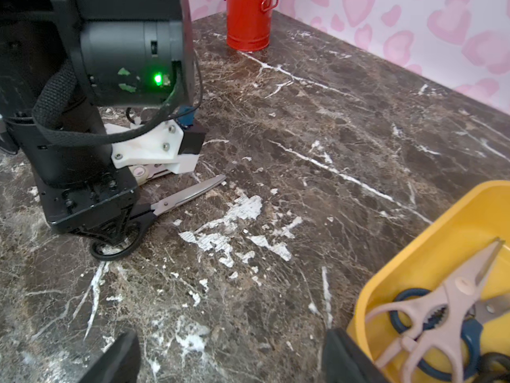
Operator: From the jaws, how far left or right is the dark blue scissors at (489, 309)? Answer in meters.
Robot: 0.232 right
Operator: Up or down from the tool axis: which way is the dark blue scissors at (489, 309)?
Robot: down
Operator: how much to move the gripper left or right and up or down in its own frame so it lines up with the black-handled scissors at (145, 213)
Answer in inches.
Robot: 3.7 left; 2.7 down
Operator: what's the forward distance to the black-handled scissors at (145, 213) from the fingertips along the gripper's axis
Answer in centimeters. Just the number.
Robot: 20.0
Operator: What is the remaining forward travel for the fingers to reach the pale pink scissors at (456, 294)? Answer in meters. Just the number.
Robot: 0.113
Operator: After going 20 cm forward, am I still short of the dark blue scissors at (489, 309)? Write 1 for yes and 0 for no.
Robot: 0
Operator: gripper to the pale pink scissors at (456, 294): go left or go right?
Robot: right
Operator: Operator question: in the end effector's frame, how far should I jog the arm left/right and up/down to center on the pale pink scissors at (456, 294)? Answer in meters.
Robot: 0.199 right; 0.091 down
